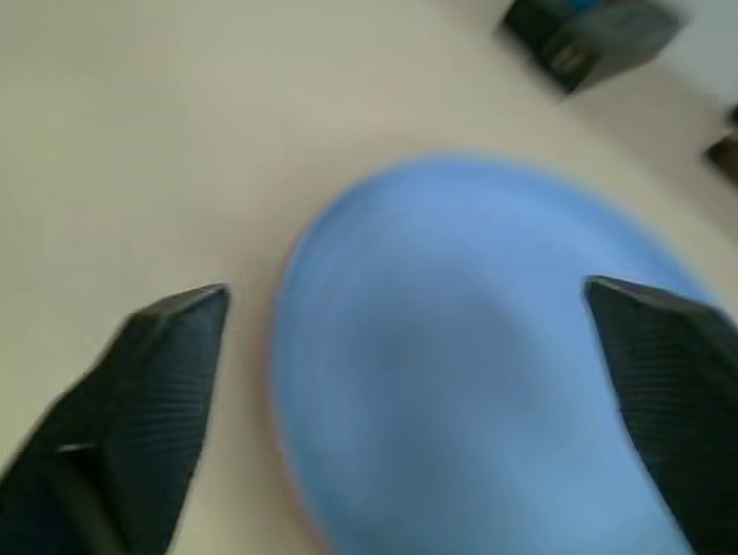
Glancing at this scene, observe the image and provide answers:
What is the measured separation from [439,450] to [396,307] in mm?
59

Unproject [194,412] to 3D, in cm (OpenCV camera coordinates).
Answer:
(-2.9, 2.2, 7.9)

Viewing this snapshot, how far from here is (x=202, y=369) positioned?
0.09 m

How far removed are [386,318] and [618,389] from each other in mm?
117

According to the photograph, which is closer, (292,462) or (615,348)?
(615,348)

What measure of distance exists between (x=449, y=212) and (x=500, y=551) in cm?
14.8

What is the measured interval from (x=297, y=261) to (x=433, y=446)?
0.280 ft

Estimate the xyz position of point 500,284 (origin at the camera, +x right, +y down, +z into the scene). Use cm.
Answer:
(6.2, 0.4, 23.3)

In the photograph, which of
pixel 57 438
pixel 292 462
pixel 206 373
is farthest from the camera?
pixel 292 462

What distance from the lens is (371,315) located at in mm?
199

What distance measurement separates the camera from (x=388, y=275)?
0.21 meters

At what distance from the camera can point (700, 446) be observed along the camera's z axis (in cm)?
6.8

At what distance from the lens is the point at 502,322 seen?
0.22 metres

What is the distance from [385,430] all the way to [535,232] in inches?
5.39

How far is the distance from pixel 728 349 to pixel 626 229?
0.706 feet

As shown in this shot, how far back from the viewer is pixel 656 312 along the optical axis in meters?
0.08

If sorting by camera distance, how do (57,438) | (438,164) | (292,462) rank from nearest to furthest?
(57,438) → (292,462) → (438,164)

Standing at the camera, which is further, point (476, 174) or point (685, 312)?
point (476, 174)

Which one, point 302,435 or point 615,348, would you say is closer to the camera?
point 615,348

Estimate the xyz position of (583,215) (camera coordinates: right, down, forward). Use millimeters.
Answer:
(112, -32, 256)

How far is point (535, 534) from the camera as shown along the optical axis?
0.559ft

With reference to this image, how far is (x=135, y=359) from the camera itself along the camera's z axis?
6.5 centimetres

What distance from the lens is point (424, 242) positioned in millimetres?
232
